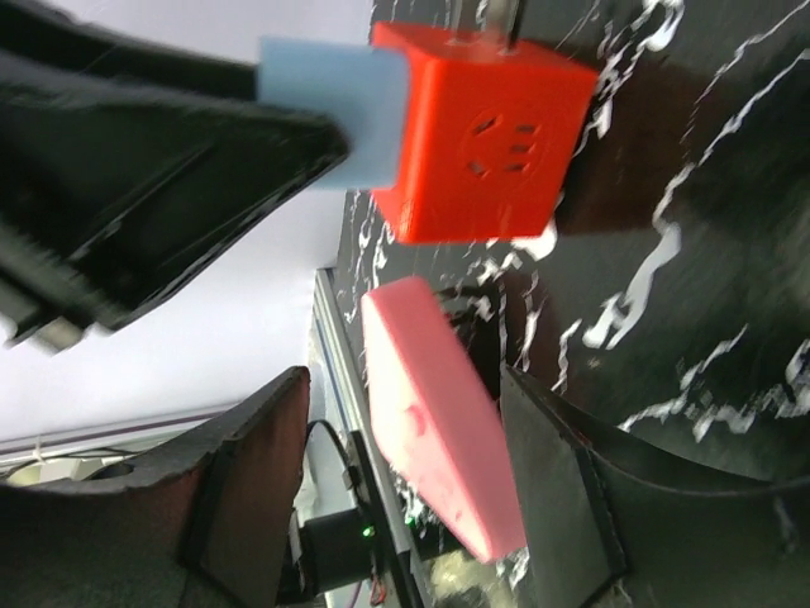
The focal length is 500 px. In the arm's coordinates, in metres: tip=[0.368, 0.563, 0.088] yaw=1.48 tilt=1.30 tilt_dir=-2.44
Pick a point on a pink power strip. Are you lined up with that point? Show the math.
Pink power strip: pixel (437, 430)
Where the gripper would land if lowered straight down: (593, 353)
Gap right in the picture ≈ -0.050 m
Gap up in the picture ≈ -0.041 m
Picture right, in the arm's axes = (cos(yaw), sin(yaw)) = (cos(1.48), sin(1.48)) = (0.091, 0.996)
Picture up, in the arm's axes = (-sin(yaw), cos(yaw)) = (-0.996, 0.091)
Move = gap right × picture right + gap up × picture up = -0.050 × (0.091, 0.996) + (-0.041) × (-0.996, 0.091) = (0.036, -0.054) m
New position = tip + move = (0.368, 0.563) + (0.036, -0.054) = (0.404, 0.509) m
Length of the move = √(0.036² + (-0.054)²) = 0.065 m
Lined up (within 0.02 m)? 0.065 ≥ 0.02, so no
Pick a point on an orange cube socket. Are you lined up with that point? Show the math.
Orange cube socket: pixel (496, 117)
Where the gripper would land if lowered straight down: (593, 353)
Gap right in the picture ≈ 0.004 m
Gap up in the picture ≈ 0.075 m
Picture right, in the arm's axes = (cos(yaw), sin(yaw)) = (cos(1.48), sin(1.48)) = (0.091, 0.996)
Picture up, in the arm's axes = (-sin(yaw), cos(yaw)) = (-0.996, 0.091)
Move = gap right × picture right + gap up × picture up = 0.004 × (0.091, 0.996) + 0.075 × (-0.996, 0.091) = (-0.074, 0.011) m
New position = tip + move = (0.368, 0.563) + (-0.074, 0.011) = (0.294, 0.574) m
Length of the move = √((-0.074)² + 0.011²) = 0.075 m
Lined up (within 0.02 m)? 0.075 ≥ 0.02, so no
